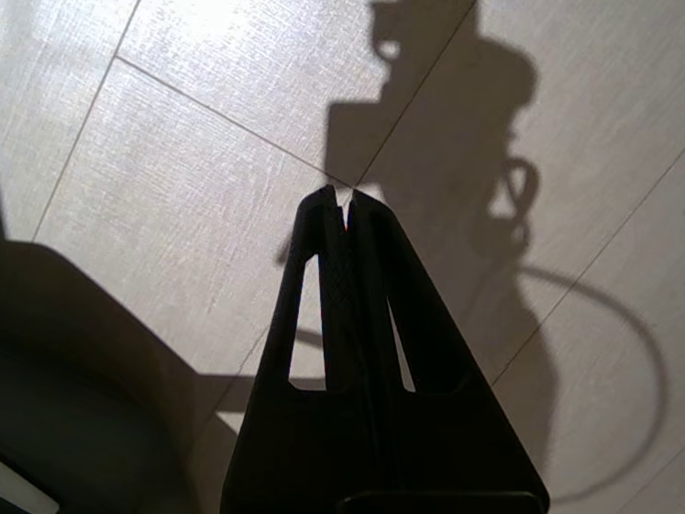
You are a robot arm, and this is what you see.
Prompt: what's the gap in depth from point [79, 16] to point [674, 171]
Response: Looks like 8.0 cm.

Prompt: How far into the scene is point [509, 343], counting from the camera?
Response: Its depth is about 52.0 cm.

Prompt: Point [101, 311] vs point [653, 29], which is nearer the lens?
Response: Point [653, 29] is the nearer one.

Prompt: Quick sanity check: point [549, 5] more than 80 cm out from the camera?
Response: No

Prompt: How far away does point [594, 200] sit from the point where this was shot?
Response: Point [594, 200] sits about 46.9 cm away.

